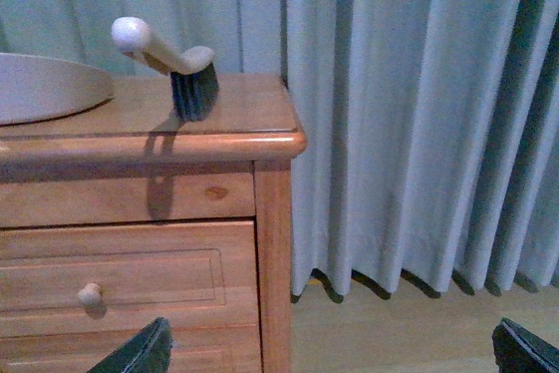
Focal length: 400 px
<question>so is the handle at (x=90, y=294) left of the tool tip or what</question>
<answer>yes</answer>
<question>How deep is the handle at (x=90, y=294) relative to the fingertips, in the gripper's pointing direction? Use a full sentence.</question>
<answer>Measured along the approach axis, the fingertips are short of the handle at (x=90, y=294) by 0.26 metres.</answer>
